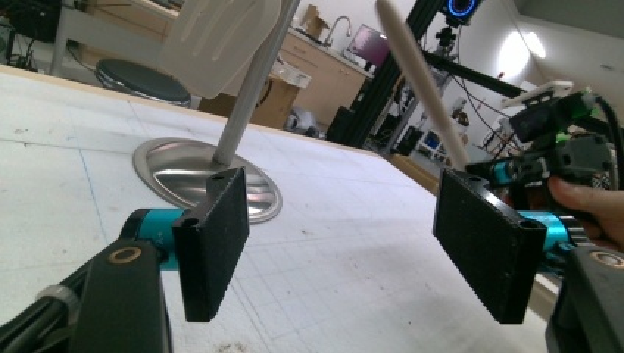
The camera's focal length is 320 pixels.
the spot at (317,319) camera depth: 22.1 centimeters
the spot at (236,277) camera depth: 22.0 centimeters
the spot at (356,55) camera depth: 357.5 centimeters
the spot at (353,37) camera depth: 354.4 centimeters
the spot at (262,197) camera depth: 32.2 centimeters
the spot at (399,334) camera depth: 24.9 centimeters
